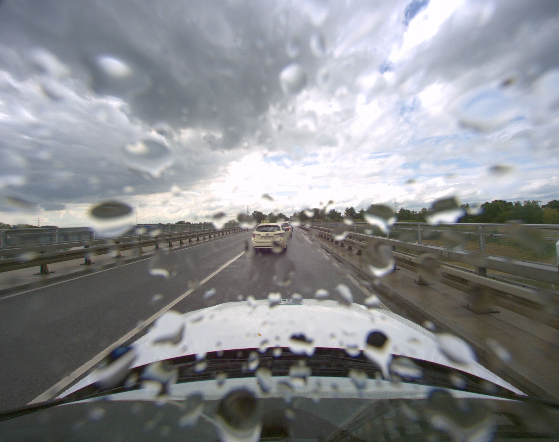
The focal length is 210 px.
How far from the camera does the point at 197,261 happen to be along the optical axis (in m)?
8.33

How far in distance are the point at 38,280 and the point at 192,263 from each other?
3.80 meters

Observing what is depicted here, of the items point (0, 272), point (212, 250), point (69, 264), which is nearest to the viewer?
point (0, 272)

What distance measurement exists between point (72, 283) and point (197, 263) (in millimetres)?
3268

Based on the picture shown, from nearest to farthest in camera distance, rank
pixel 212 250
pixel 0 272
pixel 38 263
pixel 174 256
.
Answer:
pixel 0 272 → pixel 38 263 → pixel 174 256 → pixel 212 250

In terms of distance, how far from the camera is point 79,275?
625 cm

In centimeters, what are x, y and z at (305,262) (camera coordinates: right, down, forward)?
(79, 153, 757)

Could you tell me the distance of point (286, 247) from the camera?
405 inches

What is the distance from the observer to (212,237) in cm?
2019

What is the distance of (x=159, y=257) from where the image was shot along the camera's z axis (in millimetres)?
9217

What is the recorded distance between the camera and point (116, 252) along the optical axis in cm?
887

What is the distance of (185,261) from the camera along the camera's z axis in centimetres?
834

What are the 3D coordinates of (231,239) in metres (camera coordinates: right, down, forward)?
(-4.64, 1.69, 18.56)

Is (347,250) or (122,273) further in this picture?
(347,250)

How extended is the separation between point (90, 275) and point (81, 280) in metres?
0.59

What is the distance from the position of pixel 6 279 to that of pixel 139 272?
3015mm

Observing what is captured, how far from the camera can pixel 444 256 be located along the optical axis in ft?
12.6

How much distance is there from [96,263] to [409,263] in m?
10.1

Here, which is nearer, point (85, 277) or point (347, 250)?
point (85, 277)

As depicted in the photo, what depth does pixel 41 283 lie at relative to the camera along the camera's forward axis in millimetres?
5413

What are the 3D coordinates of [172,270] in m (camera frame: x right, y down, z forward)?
(-3.44, 1.55, 6.49)

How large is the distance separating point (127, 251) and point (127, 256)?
2.16m

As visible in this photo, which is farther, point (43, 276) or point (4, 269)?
point (43, 276)
